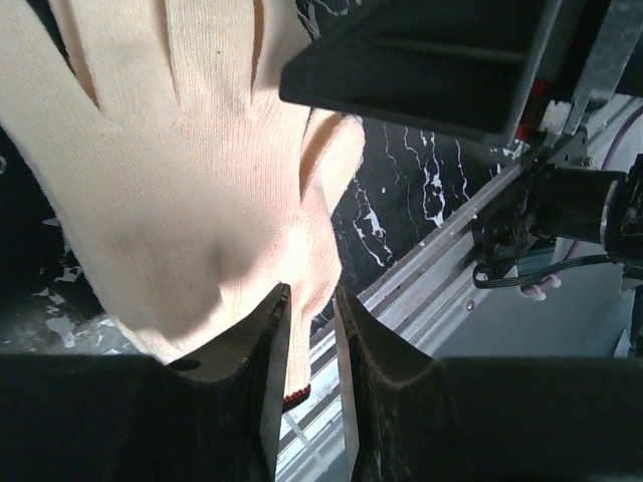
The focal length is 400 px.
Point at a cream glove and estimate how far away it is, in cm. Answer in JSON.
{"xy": [193, 186], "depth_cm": 15.7}
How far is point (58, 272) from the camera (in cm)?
14.7
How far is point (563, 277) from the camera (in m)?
0.451
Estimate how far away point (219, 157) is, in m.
0.160
